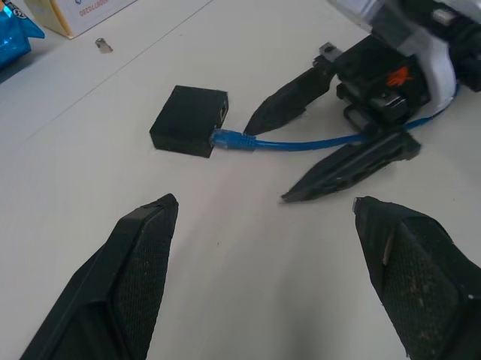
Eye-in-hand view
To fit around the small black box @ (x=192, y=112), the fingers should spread 48 millimetres.
